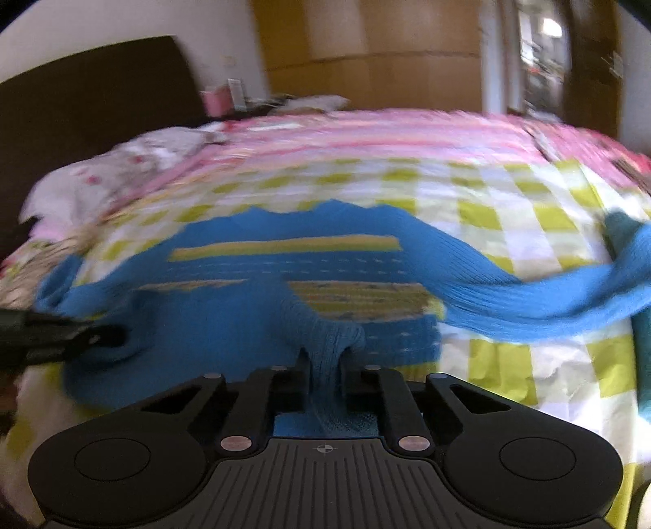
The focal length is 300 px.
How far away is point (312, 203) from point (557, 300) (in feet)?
1.121

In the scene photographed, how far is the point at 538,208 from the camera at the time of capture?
1.105 ft

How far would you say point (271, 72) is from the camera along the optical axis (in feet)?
6.599

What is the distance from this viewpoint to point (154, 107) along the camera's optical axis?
106.8 centimetres

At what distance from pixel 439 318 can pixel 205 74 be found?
6.547ft

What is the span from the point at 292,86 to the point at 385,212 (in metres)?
2.285

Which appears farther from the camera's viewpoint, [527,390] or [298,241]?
[298,241]

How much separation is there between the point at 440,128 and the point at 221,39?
1.748m

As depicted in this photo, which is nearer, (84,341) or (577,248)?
(84,341)

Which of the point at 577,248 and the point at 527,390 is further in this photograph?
the point at 577,248

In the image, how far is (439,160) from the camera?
1.738 ft

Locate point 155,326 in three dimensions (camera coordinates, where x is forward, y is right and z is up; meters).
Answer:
(0.239, -0.152, -0.041)

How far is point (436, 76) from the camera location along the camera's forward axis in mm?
1711

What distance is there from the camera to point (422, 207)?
0.378 metres

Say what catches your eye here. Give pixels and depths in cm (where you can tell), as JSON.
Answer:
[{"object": "dark headboard", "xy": [90, 94]}, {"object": "sweater", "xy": [285, 269], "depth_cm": 30.9}]

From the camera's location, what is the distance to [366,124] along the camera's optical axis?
0.891 metres

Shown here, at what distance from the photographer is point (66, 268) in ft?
1.301

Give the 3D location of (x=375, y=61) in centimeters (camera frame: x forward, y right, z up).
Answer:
(176.1, 36.1, 159.1)
